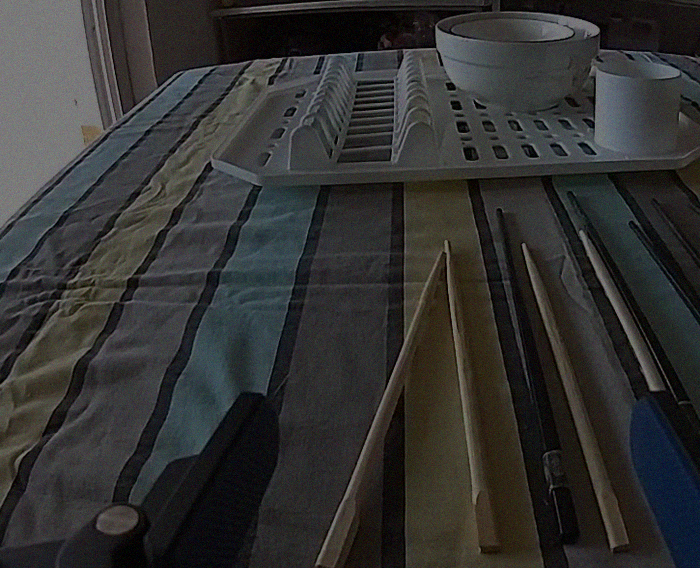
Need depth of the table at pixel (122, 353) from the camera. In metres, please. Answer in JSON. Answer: {"value_m": 0.280}
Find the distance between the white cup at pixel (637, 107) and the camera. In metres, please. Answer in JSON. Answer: {"value_m": 0.377}
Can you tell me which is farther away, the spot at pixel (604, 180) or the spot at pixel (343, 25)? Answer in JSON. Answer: {"value": "spot at pixel (343, 25)"}
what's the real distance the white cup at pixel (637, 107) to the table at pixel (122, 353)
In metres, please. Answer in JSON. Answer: {"value_m": 0.370}
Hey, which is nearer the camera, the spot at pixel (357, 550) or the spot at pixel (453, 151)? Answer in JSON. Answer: {"value": "spot at pixel (357, 550)"}
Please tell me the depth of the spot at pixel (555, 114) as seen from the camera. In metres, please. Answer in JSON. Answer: {"value_m": 0.498}
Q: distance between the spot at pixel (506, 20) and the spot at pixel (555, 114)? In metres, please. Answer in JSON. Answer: {"value_m": 0.123}
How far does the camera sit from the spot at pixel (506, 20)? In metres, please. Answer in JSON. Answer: {"value_m": 0.540}
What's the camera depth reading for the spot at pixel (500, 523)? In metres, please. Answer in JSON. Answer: {"value_m": 0.184}
